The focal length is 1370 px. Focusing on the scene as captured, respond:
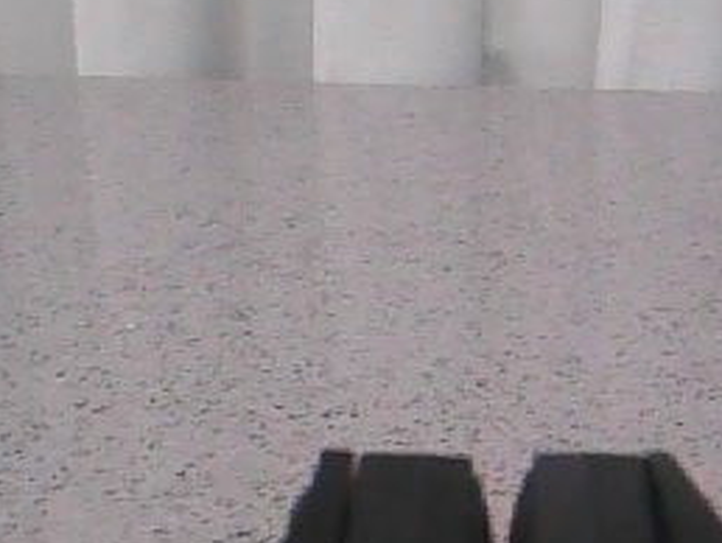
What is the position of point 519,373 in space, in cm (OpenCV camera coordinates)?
(4.5, 2.9, 38.6)

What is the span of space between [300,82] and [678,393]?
1.320 ft

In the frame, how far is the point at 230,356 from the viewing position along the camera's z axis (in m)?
0.40

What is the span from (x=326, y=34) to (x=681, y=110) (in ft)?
0.62

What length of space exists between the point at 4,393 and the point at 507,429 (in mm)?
137

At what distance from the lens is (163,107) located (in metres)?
0.68

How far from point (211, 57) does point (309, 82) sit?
0.184 feet

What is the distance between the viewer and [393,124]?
64.8 cm

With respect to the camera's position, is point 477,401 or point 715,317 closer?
point 477,401

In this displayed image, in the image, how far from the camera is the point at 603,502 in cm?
10.6

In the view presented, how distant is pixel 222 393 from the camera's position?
0.38 meters

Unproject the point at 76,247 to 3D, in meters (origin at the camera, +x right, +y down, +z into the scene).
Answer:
(-0.099, -0.009, 0.495)

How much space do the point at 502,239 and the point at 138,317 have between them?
13.4 cm

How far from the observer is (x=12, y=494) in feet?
1.10

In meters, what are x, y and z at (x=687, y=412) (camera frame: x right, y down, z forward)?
(0.087, 0.038, 0.361)

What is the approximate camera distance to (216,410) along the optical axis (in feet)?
1.22

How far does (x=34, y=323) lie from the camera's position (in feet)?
1.42

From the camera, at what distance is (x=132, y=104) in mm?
691

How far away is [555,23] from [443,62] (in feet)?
0.21
